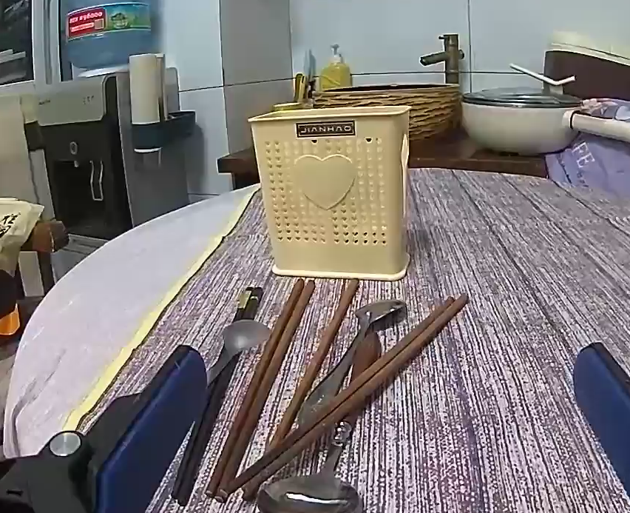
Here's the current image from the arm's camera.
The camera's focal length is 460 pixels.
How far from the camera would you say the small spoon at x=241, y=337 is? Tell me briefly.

Roughly 343 mm.

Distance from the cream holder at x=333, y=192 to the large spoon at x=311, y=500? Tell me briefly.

Straight line: 277 mm.

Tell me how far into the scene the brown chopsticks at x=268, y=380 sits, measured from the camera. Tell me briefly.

Maybe 296 mm.

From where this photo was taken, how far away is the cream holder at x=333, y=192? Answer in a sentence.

The depth is 403 mm.

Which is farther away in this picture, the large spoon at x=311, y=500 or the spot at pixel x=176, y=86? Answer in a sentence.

The spot at pixel x=176, y=86 sits farther back.

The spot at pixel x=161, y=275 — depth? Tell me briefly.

Somewhere near 480 mm.

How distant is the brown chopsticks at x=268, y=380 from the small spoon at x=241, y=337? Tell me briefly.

Just about 57 mm.

